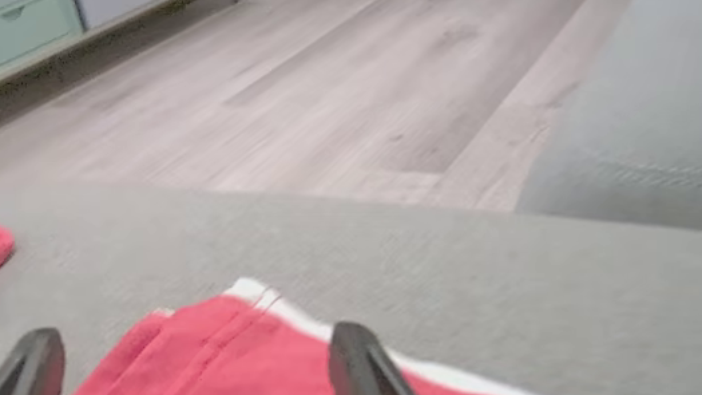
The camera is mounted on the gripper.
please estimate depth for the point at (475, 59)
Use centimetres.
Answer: 177 centimetres.
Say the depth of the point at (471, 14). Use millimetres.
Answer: Depth: 2164 millimetres.
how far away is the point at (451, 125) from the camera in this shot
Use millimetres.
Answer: Roughly 1432 millimetres from the viewpoint.
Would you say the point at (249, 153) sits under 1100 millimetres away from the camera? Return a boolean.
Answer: false
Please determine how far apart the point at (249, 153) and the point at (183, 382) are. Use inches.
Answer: That's roughly 52 inches.
